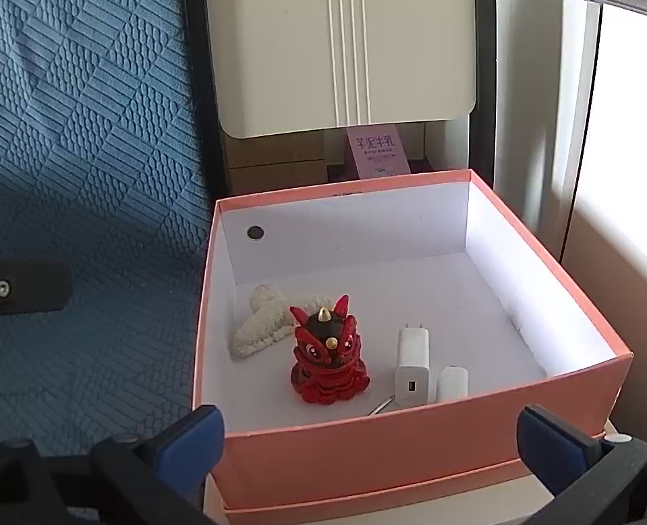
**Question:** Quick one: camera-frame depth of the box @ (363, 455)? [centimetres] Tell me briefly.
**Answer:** It's roughly 29.6 centimeters from the lens.

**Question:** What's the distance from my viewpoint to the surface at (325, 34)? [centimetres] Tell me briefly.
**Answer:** 49.7 centimeters.

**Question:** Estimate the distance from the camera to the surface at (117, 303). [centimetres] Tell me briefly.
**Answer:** Close to 60.1 centimeters.

